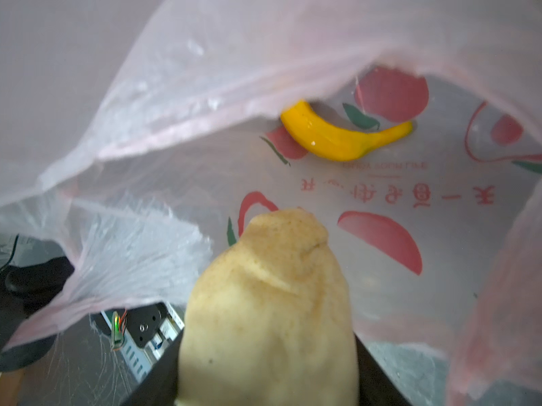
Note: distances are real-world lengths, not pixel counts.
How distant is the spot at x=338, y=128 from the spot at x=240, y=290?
19.2 cm
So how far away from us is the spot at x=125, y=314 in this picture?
32.4 cm
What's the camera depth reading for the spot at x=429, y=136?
18.8 cm
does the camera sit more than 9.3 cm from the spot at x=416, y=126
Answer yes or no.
yes
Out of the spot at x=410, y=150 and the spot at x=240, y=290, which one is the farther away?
the spot at x=410, y=150
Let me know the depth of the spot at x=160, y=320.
30.3 cm
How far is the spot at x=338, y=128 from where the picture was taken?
21.8 cm
